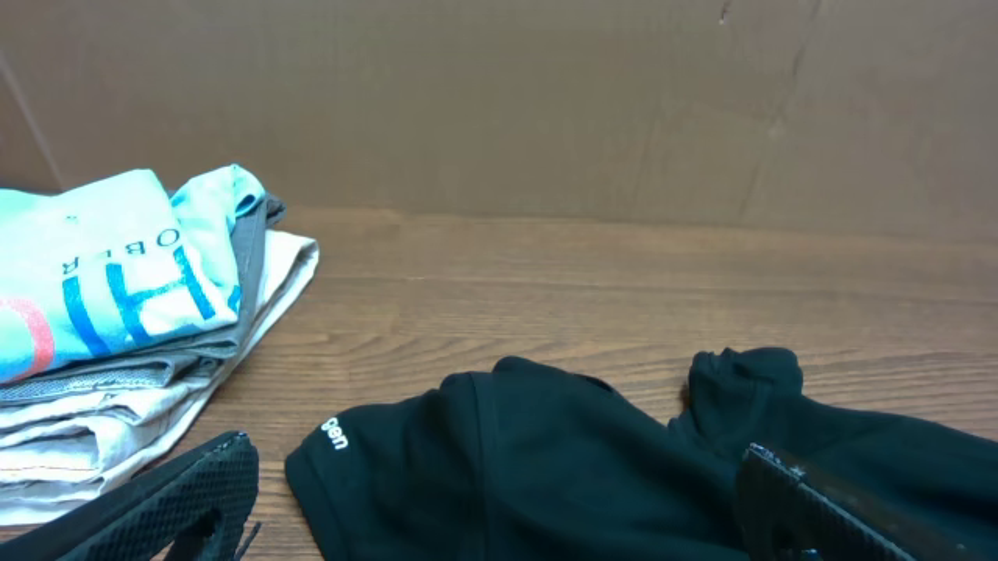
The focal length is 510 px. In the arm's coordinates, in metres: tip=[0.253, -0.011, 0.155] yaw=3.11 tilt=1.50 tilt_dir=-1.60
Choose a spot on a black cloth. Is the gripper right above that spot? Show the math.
Black cloth: pixel (515, 466)
Spot straight below the gripper: below the image
Gap right in the image ≈ 0.014 m
Gap up in the image ≈ 0.079 m
Image right, in the arm's axes = (cos(yaw), sin(yaw)) = (cos(3.11), sin(3.11)) = (-1.000, 0.032)
Image up, in the arm's axes = (-sin(yaw), cos(yaw)) = (-0.032, -1.000)
Move = gap right * image right + gap up * image up = 0.014 * (-1.000, 0.032) + 0.079 * (-0.032, -1.000) = (-0.017, -0.079) m
New position = tip + move = (0.253, -0.011) + (-0.017, -0.079) = (0.236, -0.090) m
Distance to move = sqrt((-0.017)^2 + (-0.079)^2) = 0.081 m
Lined up (within 0.02 m)? 0.081 >= 0.02, so no
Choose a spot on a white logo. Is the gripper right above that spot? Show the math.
White logo: pixel (331, 426)
Spot straight below the gripper: below the image
Gap right in the image ≈ -0.081 m
Gap up in the image ≈ 0.135 m
Image right, in the arm's axes = (cos(yaw), sin(yaw)) = (cos(3.11), sin(3.11)) = (-1.000, 0.032)
Image up, in the arm's axes = (-sin(yaw), cos(yaw)) = (-0.032, -1.000)
Move = gap right * image right + gap up * image up = -0.081 * (-1.000, 0.032) + 0.135 * (-0.032, -1.000) = (0.077, -0.138) m
New position = tip + move = (0.253, -0.011) + (0.077, -0.138) = (0.330, -0.149) m
Distance to move = sqrt(0.077^2 + (-0.138)^2) = 0.158 m
Lined up (within 0.02 m)? 0.158 >= 0.02, so no
